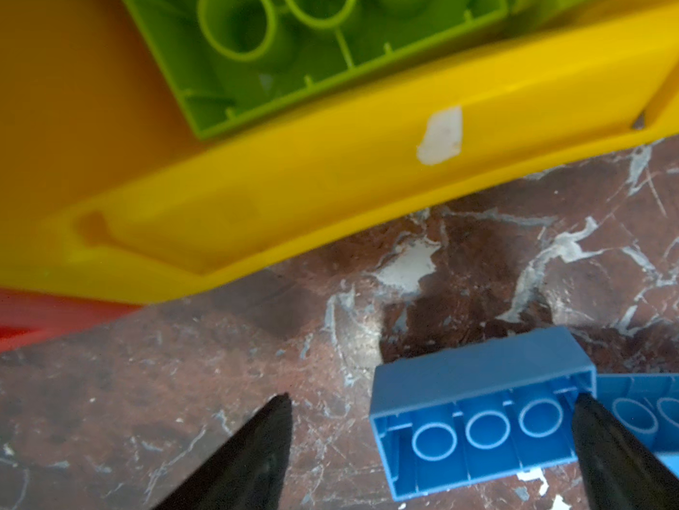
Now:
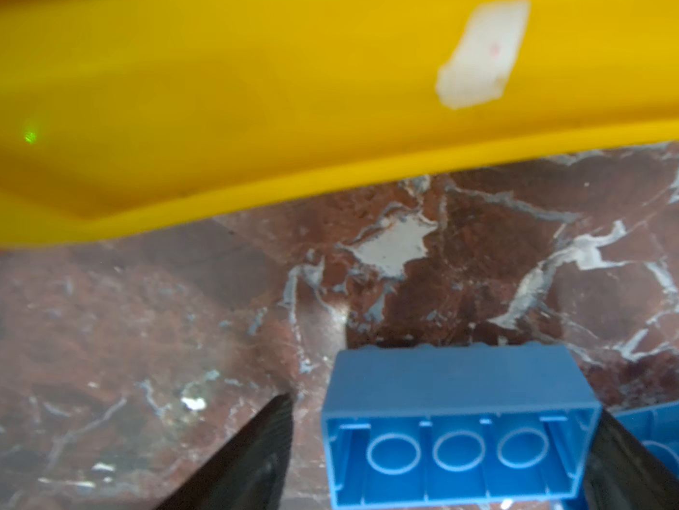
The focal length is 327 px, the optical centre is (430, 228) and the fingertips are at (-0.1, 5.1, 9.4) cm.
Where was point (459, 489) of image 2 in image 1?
[496, 464]
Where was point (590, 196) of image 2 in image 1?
[561, 201]
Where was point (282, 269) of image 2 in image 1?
[322, 299]
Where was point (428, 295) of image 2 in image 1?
[442, 304]
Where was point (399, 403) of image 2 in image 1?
[430, 395]
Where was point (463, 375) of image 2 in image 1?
[479, 363]
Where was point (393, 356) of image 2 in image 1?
[421, 359]
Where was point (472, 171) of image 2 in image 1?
[460, 198]
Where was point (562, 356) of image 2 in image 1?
[561, 333]
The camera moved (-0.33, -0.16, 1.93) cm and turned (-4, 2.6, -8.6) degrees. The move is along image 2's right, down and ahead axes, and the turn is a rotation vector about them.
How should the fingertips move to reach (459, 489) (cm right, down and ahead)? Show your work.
Match in image 1: (496, 464)
Lens distortion: small
Corrected for the turn = (496, 464) rotated by (4, -2.6, 8.6) degrees = (446, 435)
Disparity in y = 435 - 489 = -54 px
Pixels from centre = 435 - 228 = 207 px
Depth = (focal length × move down - pixels from centre × move ahead) / disparity = (327 × (-0.16) - 207 × 1.93) / (-54) = (-52.32 - 399.51) / (-54) = -451.83 / (-54) = 8.4 cm
Right of the camera ≈ 0.7 cm
Down from the camera ≈ 6.3 cm
Offset = (right, down, depth) - fingertips = (0.7, 6.3, 8.4) - (-0.1, 5.1, 9.4) = (0.8, 1.2, -1.0) cm
If I closed now, would that point be between the fingertips? yes
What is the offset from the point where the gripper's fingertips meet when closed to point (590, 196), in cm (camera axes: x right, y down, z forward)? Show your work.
Match in image 1: (561, 201)
Lens distortion: small
Corrected for the turn = (561, 201) rotated by (4, -2.6, 8.6) degrees = (549, 197)
Disparity in x = 549 - 590 = -41 px
Pixels from centre = 549 - 430 = 119 px
Depth = (focal length × move right - pixels from centre × move ahead) / disparity = (327 × (-0.33) - 119 × 1.93) / (-41) = (-107.91 - 229.67) / (-41) = -337.58 / (-41) = 8.2 cm
Right of the camera = (x - centre x) × depth / focal length = (590 - 430) × 8.2 / 327 = 4.0 cm
Down from the camera = (y - centre y) × depth / focal length = (196 - 228) × 8.2 / 327 = -0.8 cm
Offset = (right, down, depth) - fingertips = (4.0, -0.8, 8.2) - (-0.1, 5.1, 9.4) = (4.1, -5.9, -1.2) cm
If I closed now, would that point be between the fingertips? no
